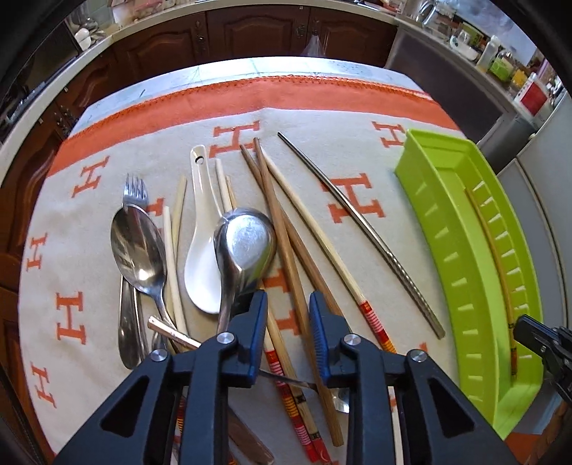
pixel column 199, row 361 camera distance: 6.4 cm
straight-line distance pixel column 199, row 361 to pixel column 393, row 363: 7.1 cm
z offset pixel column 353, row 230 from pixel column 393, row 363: 9.1 cm
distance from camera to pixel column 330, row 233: 15.5 cm
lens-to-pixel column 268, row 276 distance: 14.0 cm
